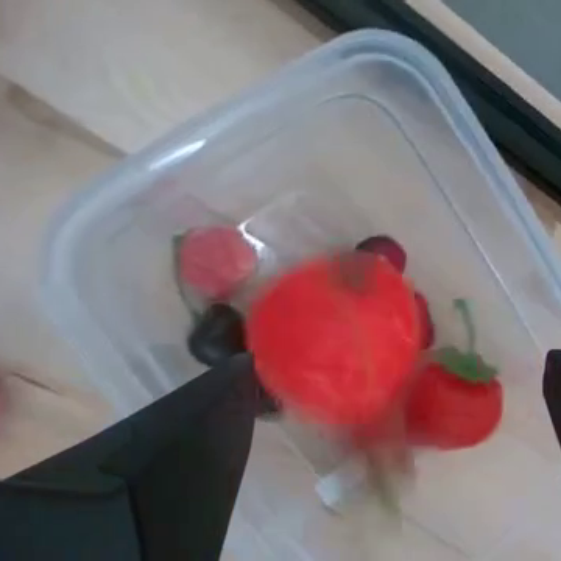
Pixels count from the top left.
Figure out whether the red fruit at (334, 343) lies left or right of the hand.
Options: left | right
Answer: left
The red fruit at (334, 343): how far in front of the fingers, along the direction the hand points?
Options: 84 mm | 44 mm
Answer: 44 mm
